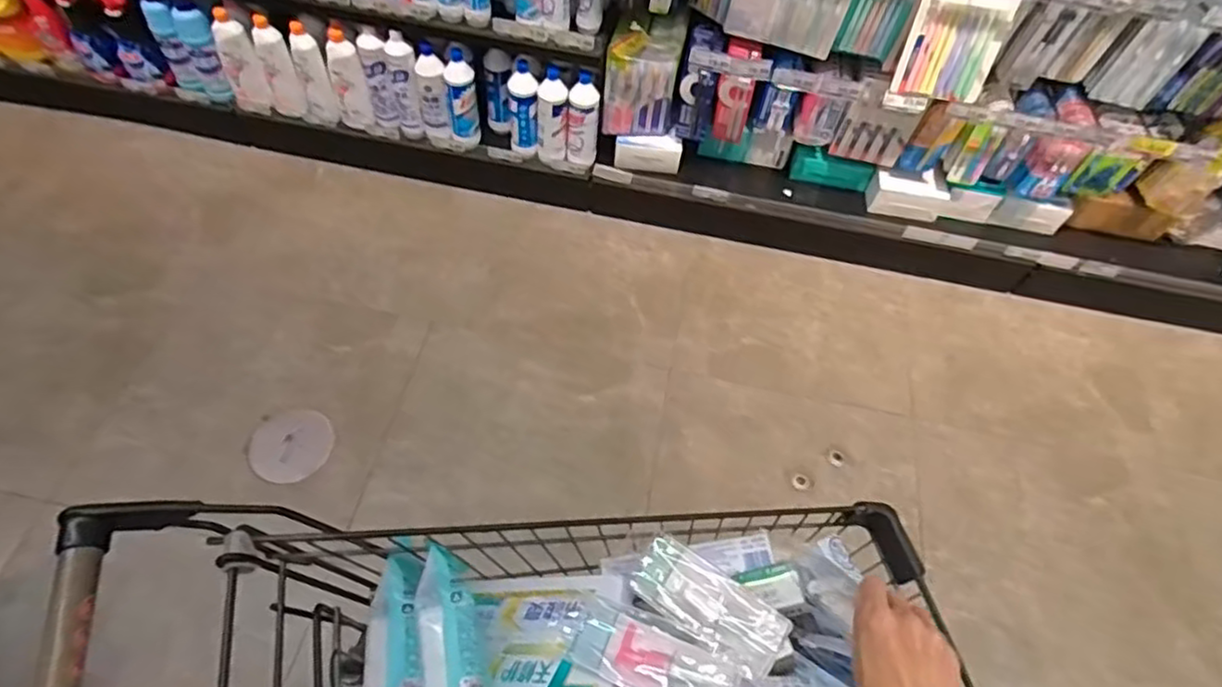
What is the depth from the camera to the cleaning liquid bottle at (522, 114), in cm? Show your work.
Edge pixels: (523, 59), (523, 156)
Actual span parallel to the image plane ≈ 22.3 cm
Span in the image = 156 - 59 = 97 px
Focal length ≈ 660 px
Depth = focal length × actual span / span in the image = 660 × 22.3 / 97 = 151.7 cm
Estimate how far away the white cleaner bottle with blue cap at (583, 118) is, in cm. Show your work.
Edge pixels: (585, 69), (581, 166)
Actual span parallel to the image plane ≈ 22.7 cm
Span in the image = √((585 - 581)² + (166 - 69)²) = 97 px
Depth = focal length × actual span / span in the image = 660 × 22.7 / 97 = 154.5 cm
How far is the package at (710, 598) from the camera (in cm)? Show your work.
Edge pixels: (644, 554), (787, 655)
Actual span parallel to the image plane ≈ 16.8 cm
Span in the image = √((787 - 644)² + (655 - 554)²) = 175 px
Depth = focal length × actual span / span in the image = 660 × 16.8 / 175 = 63.4 cm
